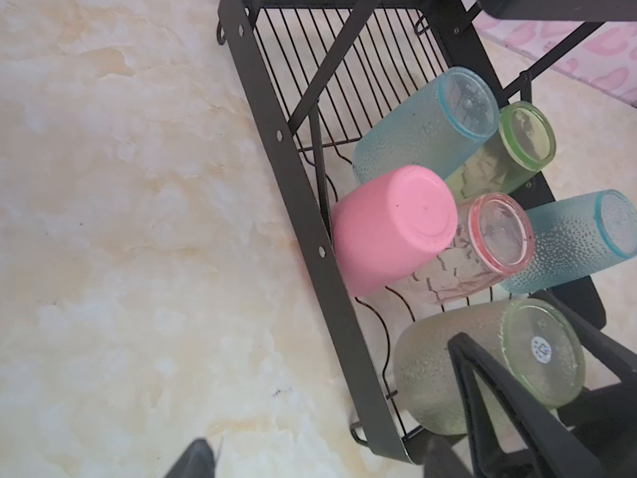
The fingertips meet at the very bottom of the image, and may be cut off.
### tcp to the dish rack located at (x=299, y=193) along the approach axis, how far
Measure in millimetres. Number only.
231

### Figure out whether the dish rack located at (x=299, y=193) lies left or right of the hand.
left

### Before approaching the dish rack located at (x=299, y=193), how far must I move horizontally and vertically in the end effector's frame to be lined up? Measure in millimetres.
15 to the left, then 22 down

